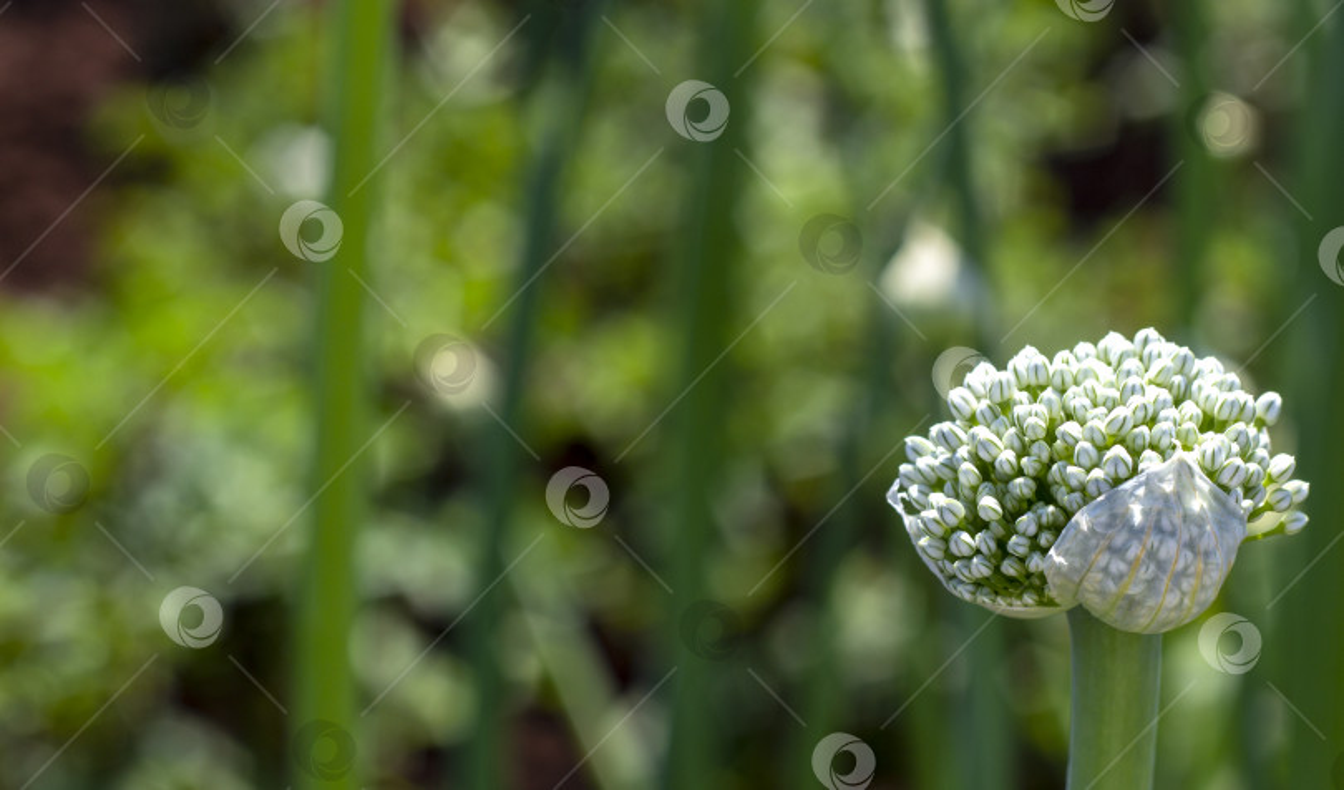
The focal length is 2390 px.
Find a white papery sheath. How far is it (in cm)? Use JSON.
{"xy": [1149, 550], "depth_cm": 25.7}
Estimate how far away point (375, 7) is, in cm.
32.2
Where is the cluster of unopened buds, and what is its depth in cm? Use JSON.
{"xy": [1081, 455], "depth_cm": 27.2}
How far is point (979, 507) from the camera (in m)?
0.278
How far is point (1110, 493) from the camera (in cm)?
26.4
